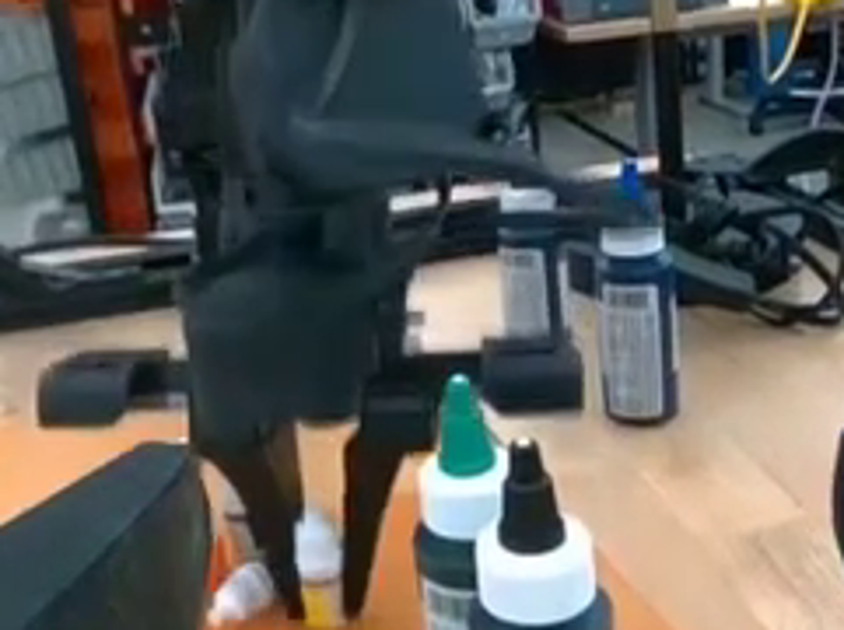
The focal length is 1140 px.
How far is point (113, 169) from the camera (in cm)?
261.9
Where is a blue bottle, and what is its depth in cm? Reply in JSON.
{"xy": [635, 285], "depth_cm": 49.2}
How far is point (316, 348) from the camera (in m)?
0.32
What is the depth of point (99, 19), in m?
2.49
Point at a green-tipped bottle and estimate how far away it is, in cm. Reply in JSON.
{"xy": [464, 474], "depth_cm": 27.4}
